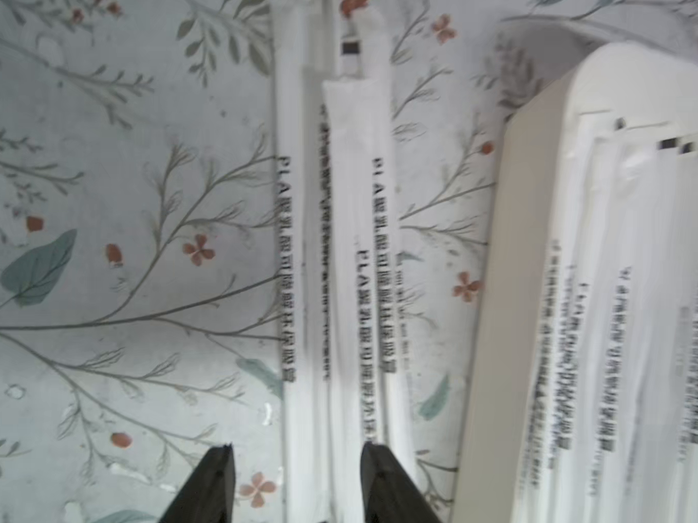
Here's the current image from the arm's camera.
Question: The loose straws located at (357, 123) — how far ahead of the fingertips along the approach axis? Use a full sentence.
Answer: The remaining forward travel before the fingers are even with the loose straws located at (357, 123) is 9.4 centimeters.

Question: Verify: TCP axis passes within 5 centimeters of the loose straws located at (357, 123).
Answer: no

